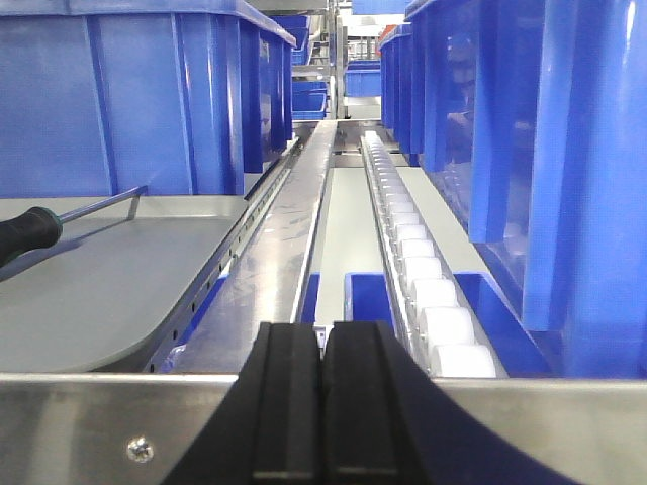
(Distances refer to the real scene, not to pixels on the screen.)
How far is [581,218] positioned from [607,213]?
0.01 metres

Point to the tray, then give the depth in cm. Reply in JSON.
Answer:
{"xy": [90, 288], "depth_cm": 27.4}

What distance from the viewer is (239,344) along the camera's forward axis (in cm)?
20.5

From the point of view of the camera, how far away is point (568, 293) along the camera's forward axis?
0.667 ft

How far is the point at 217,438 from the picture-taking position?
70 mm

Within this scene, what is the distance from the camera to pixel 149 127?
399 mm

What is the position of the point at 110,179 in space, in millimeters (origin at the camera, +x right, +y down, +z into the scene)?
(-170, -38, 407)

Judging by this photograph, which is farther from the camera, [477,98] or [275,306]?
[477,98]

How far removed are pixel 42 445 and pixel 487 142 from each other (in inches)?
10.13

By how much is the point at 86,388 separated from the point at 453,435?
0.13m

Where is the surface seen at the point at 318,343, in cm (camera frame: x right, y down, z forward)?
(-0.1, 2.2, 9.7)

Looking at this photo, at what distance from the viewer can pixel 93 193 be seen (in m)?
0.42

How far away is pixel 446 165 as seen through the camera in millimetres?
467

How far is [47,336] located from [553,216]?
0.23 m

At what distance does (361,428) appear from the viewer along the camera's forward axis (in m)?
0.07

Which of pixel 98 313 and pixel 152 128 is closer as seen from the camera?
pixel 98 313

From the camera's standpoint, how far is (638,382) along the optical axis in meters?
0.15
